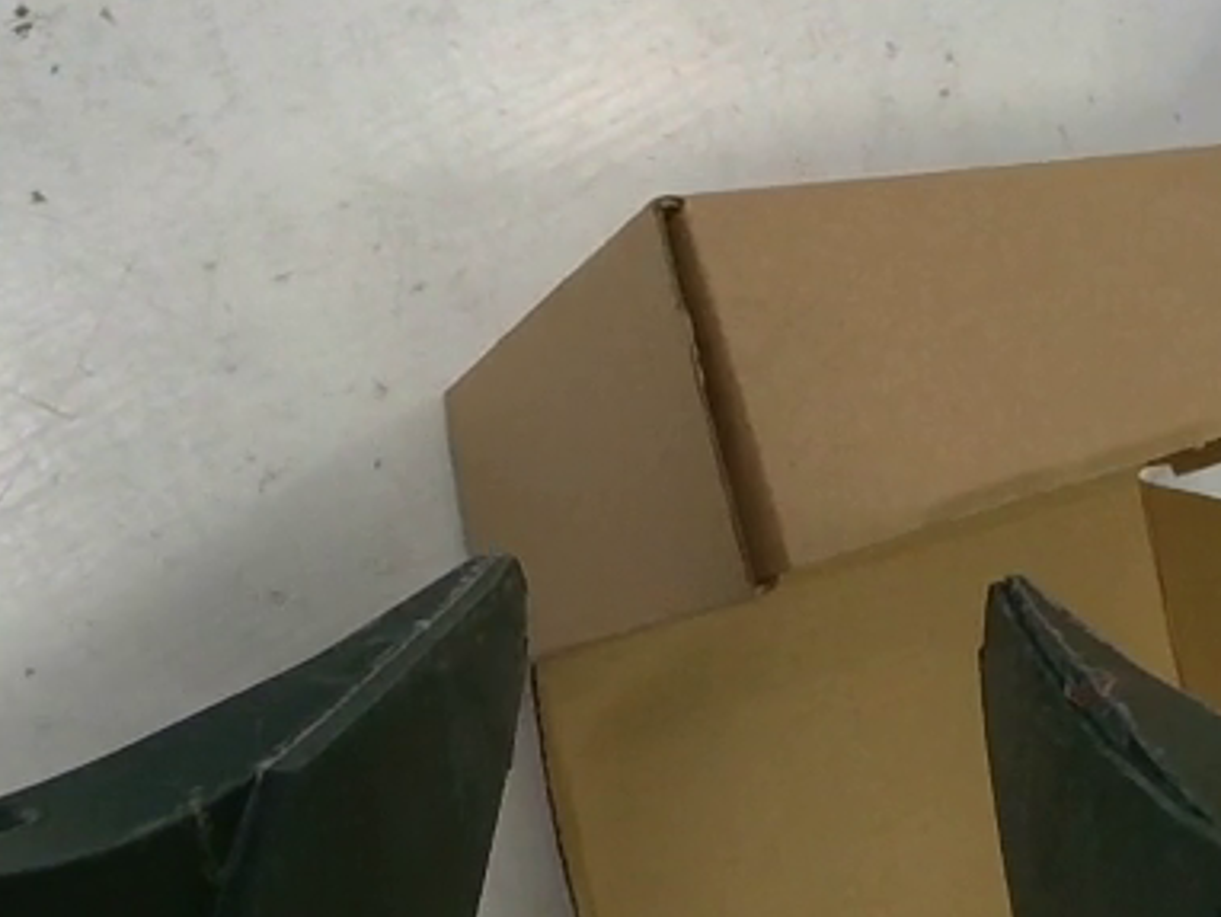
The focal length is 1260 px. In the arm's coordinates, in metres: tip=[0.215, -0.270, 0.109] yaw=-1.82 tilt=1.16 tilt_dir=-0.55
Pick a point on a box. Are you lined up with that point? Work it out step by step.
Box: at (765, 452)
Spot straight below the gripper: (727, 598)
Gap right in the image ≈ -0.001 m
Gap up in the image ≈ 0.016 m
Image right, in the arm's axes = (cos(yaw), sin(yaw)) = (cos(-1.82), sin(-1.82)) = (-0.247, -0.969)
Image up, in the arm's axes = (-sin(yaw), cos(yaw)) = (0.969, -0.247)
Move = gap right × image right + gap up × image up = -0.001 × (-0.247, -0.969) + 0.016 × (0.969, -0.247) = (0.016, -0.003) m
Target = tip + move = (0.215, -0.270) + (0.016, -0.003) = (0.231, -0.273) m
Distance to move = √(0.016² + (-0.003)²) = 0.016 m
Lined up (within 0.02 m)? 0.016 < 0.02, so yes
